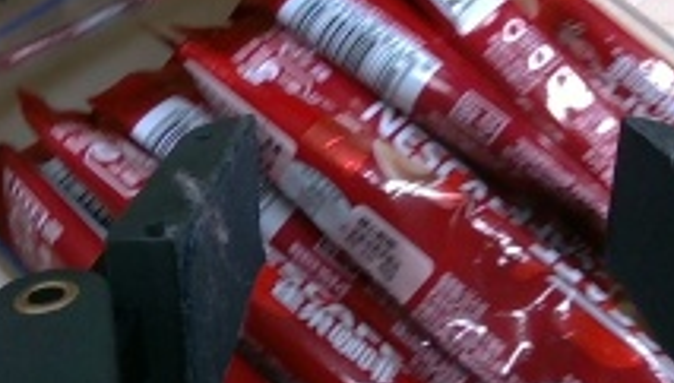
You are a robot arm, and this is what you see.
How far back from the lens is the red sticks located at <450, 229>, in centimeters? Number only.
11.6
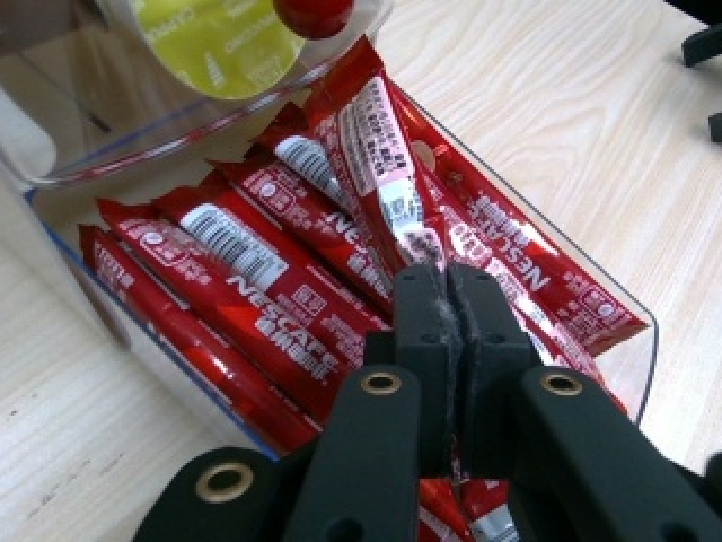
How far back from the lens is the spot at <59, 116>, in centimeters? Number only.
10.4
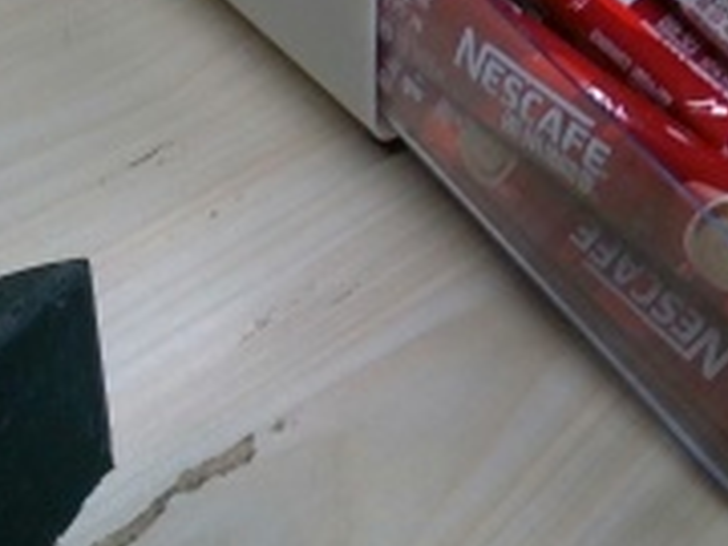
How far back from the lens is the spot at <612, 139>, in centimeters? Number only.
14.7
